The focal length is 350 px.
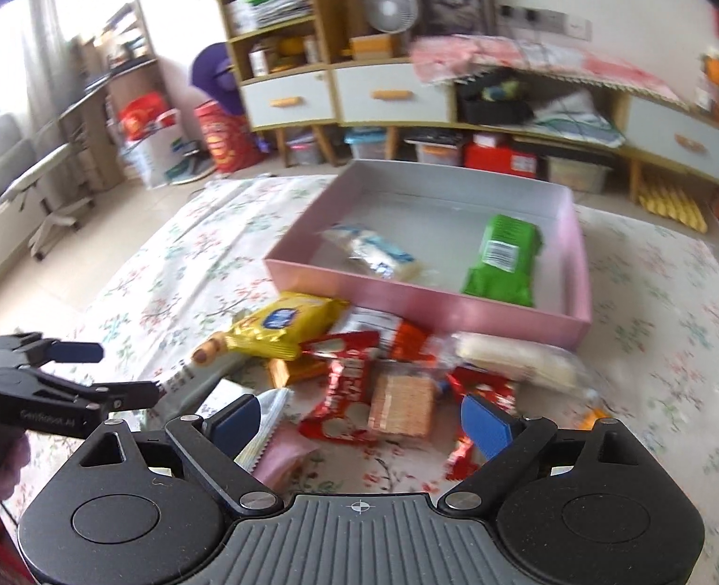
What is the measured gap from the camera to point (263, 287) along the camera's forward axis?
0.323 meters

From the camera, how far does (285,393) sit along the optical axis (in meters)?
0.205

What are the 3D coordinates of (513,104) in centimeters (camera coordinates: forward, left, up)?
(83.6, -44.0, 54.8)

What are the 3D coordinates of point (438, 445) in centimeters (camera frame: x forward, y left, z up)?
(19.6, -4.8, -9.3)

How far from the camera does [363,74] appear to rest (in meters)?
0.945

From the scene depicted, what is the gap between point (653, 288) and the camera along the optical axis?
0.831 ft

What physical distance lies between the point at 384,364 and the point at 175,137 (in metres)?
1.802

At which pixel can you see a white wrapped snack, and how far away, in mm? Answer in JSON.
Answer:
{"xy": [375, 254], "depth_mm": 296}

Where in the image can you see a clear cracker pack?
[401, 405]

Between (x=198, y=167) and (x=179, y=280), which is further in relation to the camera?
(x=198, y=167)

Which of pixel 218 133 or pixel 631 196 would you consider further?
pixel 218 133

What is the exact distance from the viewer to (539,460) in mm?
68

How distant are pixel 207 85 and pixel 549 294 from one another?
56.08 inches

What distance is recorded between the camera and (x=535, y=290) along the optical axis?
10.84 inches

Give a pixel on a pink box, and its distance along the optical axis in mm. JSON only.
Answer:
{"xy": [408, 301], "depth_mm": 249}

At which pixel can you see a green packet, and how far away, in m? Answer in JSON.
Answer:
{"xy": [501, 259], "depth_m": 0.240}

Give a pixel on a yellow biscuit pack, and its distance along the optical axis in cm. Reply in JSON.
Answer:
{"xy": [286, 325], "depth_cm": 22.6}

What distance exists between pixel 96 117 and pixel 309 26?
156.7cm

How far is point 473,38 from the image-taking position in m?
0.813

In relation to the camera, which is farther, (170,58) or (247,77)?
(170,58)

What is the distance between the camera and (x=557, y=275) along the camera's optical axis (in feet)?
0.931

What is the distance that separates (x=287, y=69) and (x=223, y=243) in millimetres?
1003
